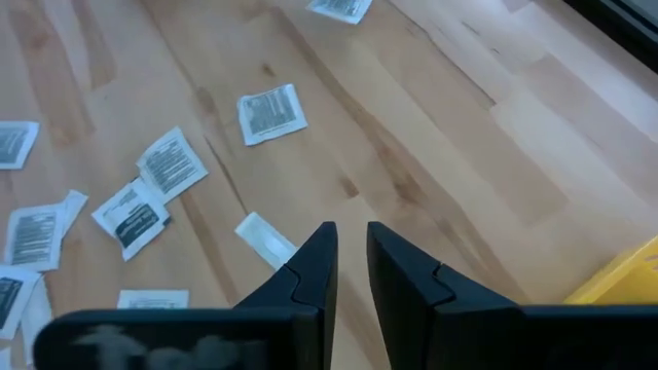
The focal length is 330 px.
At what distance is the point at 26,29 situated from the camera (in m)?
0.376

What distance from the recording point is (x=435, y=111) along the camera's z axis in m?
0.292

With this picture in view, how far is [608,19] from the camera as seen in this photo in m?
0.297

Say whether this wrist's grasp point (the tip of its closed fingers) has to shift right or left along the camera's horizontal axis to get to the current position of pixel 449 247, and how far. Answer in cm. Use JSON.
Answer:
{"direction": "right", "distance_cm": 8.2}

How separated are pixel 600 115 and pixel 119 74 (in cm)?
44.9

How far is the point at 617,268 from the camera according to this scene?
0.609ft

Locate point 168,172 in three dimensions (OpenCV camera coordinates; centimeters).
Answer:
(-14.0, -0.9, 29.4)

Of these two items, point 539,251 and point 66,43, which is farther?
point 66,43

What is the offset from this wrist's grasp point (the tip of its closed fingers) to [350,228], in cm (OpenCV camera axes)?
(0.7, 1.8, 15.5)

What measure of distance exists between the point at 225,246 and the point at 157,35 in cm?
24.5

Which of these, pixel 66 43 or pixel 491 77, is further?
pixel 66 43

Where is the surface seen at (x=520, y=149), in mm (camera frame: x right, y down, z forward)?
(158, -27, 273)

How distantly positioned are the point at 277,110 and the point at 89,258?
20.1 centimetres

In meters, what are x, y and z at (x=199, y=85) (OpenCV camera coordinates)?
(-0.124, -0.094, 0.325)

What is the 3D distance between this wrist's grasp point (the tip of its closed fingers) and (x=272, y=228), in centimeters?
17.0

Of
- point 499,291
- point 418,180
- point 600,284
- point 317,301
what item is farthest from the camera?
point 418,180

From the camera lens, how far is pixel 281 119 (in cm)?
30.2

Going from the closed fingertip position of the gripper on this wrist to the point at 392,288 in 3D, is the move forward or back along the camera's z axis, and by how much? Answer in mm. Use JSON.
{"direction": "back", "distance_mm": 27}

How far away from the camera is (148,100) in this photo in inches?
12.81

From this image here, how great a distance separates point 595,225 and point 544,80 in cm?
13.1

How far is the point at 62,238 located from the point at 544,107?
0.426 m

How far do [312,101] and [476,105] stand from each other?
145 millimetres

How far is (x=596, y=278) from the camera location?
0.211 meters

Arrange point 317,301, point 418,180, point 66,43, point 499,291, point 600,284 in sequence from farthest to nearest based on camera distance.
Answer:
1. point 66,43
2. point 418,180
3. point 499,291
4. point 600,284
5. point 317,301

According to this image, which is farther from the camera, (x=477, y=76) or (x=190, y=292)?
(x=477, y=76)

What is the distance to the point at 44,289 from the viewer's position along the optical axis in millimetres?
268

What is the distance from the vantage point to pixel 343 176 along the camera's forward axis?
280 millimetres
